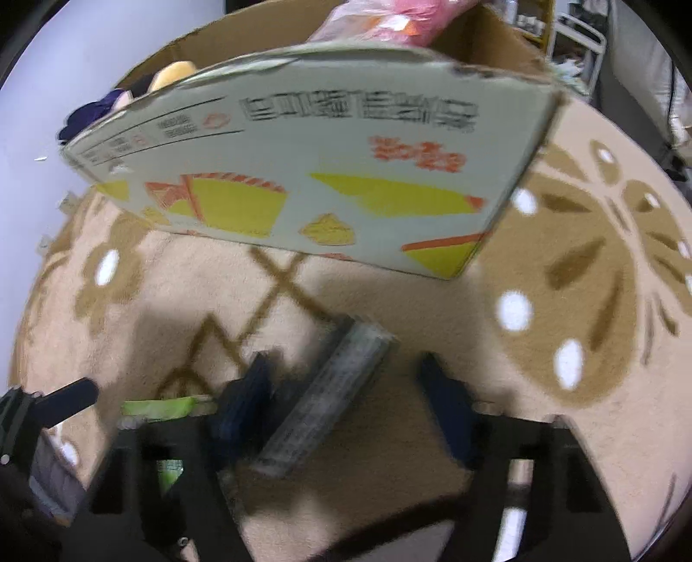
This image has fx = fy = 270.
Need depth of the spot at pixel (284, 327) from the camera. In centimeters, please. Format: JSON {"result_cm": 12.5}
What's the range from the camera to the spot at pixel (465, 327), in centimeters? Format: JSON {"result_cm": 11.6}
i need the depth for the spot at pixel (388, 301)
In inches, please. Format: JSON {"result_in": 4.9}
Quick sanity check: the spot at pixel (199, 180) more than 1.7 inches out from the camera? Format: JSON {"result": true}
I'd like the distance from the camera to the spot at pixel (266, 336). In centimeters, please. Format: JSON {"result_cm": 12.5}
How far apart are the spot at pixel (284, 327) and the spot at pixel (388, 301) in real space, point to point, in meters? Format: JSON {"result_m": 0.051}
